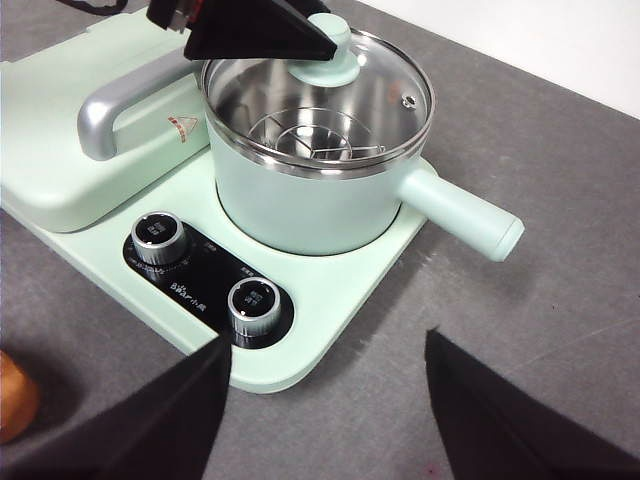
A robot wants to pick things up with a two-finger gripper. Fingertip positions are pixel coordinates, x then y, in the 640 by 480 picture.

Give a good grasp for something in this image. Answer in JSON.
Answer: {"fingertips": [[131, 218], [190, 273]]}

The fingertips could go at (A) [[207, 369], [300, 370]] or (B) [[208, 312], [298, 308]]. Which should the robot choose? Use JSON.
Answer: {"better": "B", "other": "misses"}

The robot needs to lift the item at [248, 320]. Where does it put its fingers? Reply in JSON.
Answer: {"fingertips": [[211, 312], [296, 309]]}

